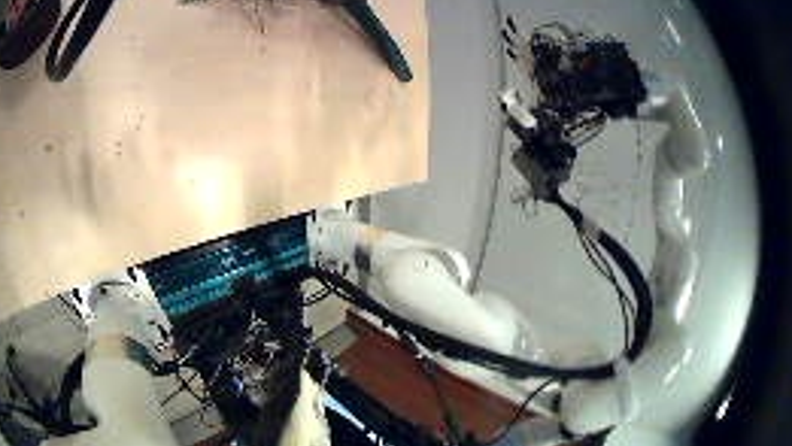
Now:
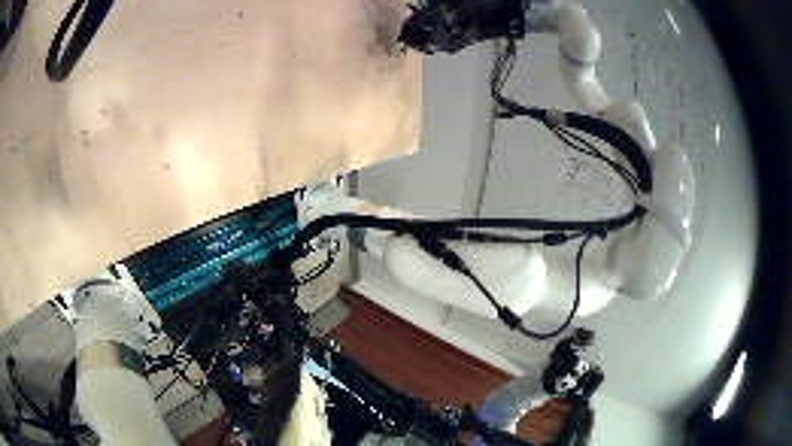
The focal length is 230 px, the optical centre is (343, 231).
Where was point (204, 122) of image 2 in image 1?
[227, 146]
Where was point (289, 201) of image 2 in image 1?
[301, 223]
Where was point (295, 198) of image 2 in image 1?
[307, 220]
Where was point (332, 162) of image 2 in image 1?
[342, 187]
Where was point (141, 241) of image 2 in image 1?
[158, 248]
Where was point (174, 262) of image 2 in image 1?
[188, 272]
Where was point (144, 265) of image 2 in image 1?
[159, 272]
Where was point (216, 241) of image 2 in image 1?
[230, 255]
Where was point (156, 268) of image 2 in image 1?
[170, 276]
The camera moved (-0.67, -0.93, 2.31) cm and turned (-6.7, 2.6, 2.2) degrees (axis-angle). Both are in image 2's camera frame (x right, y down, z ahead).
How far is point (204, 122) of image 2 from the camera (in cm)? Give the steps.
Same point in image 1: (227, 146)
Lens distortion: too large to triangulate
Depth by eye ≈ 25.6 cm
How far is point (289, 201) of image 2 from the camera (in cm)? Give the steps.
Same point in image 1: (301, 223)
Lens distortion: small
Corrected for the turn = (301, 223) rotated by (6.7, -2.6, -2.2) degrees = (289, 197)
Shift in y = 197 − 201 = -4 px, too small to triangulate
Depth by eye ≈ 45.4 cm
